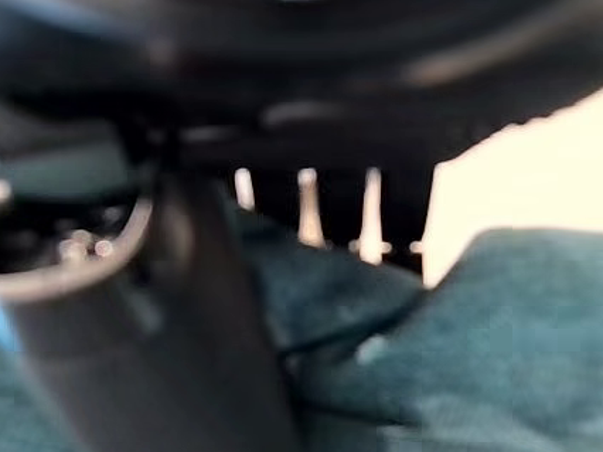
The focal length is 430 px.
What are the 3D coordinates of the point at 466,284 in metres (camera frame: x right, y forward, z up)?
(0.040, 0.100, -0.014)

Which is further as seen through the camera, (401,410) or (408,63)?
(401,410)

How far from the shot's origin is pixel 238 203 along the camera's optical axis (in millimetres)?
99

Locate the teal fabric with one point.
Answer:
(559, 380)

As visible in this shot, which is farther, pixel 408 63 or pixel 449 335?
pixel 449 335

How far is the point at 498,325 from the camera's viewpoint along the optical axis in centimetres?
9.6

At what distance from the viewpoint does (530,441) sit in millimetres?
88

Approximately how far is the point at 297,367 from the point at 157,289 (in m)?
0.05

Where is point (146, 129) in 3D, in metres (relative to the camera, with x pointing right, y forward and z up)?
(-0.023, 0.066, 0.014)

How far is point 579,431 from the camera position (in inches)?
3.45

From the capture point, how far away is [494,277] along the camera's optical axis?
0.10 meters

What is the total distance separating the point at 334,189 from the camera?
0.347 ft

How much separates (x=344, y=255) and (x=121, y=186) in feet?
0.18

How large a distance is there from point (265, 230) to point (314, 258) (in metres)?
0.01

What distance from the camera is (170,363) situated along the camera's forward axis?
6.7 cm

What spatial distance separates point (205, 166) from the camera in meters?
0.07

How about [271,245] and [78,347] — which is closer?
[78,347]

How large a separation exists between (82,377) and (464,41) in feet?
0.23
